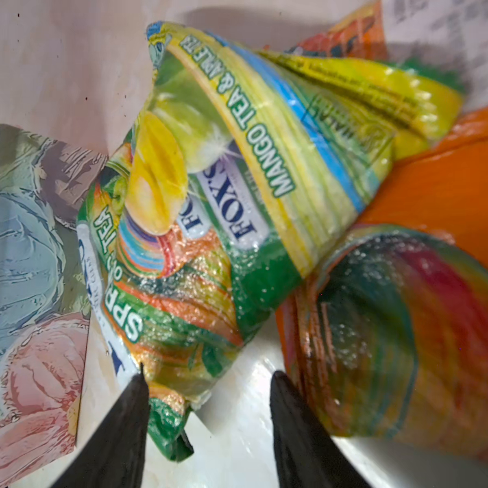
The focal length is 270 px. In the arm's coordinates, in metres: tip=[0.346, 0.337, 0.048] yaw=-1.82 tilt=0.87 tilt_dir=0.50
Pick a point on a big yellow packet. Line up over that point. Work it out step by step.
Big yellow packet: at (249, 165)
Going straight down, the gripper lands at: (213, 382)
Gap right in the picture: about 0.027 m
Gap up in the picture: about 0.065 m
Picture right, in the arm's axes = (cos(yaw), sin(yaw)) = (cos(-1.82), sin(-1.82)) = (-0.247, -0.969)
Picture up, in the arm's axes = (-sin(yaw), cos(yaw)) = (0.969, -0.247)
Move = gap right * picture right + gap up * picture up = 0.027 * (-0.247, -0.969) + 0.065 * (0.969, -0.247) = (0.056, -0.042) m
New position = tip + move = (0.346, 0.337) + (0.056, -0.042) = (0.402, 0.295) m
Distance to move = sqrt(0.056^2 + (-0.042)^2) = 0.070 m
Lined up before moving (within 0.02 m)? 0.070 >= 0.02, so no
